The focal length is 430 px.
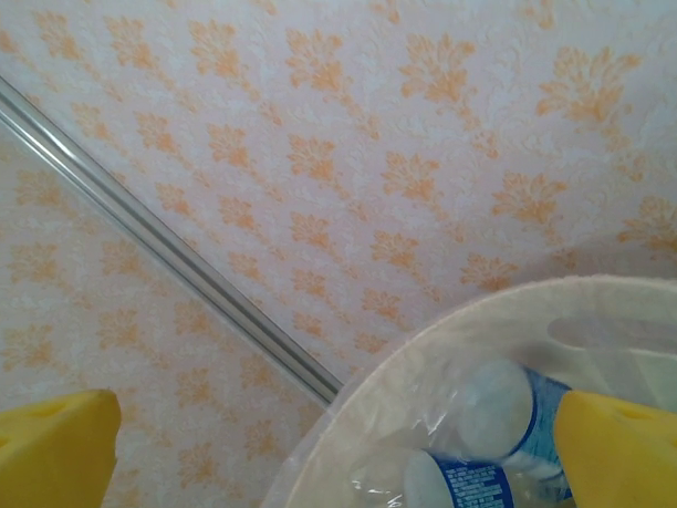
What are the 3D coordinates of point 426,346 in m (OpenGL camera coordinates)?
(0.057, -0.061, -0.284)

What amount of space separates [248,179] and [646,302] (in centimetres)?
36.2

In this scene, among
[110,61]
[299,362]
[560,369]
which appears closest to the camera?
[560,369]

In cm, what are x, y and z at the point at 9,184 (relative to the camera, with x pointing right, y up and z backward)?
(-38.6, 8.2, -50.0)

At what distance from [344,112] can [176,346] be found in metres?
0.394

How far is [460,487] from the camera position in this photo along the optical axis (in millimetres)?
247

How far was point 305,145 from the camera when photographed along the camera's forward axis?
391 mm

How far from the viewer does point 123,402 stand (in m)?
0.516

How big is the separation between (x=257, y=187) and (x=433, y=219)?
0.188 m

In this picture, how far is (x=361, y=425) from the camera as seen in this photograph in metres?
0.282

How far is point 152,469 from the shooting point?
0.517 metres

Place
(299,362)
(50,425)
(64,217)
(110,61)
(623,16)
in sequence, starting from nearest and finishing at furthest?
(50,425)
(623,16)
(110,61)
(64,217)
(299,362)

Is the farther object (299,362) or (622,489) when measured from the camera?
(299,362)

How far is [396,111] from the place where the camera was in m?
0.332

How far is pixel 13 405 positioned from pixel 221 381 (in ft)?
0.771

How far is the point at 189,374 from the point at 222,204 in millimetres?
241

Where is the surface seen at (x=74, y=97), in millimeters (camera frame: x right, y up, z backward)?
(-293, 173, -473)

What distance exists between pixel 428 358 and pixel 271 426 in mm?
421

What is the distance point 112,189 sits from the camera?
547mm

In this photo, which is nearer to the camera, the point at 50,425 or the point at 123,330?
the point at 50,425

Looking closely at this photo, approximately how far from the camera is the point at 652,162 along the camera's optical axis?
0.923 ft

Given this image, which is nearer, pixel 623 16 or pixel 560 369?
pixel 623 16

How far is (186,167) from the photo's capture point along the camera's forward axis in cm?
48.1
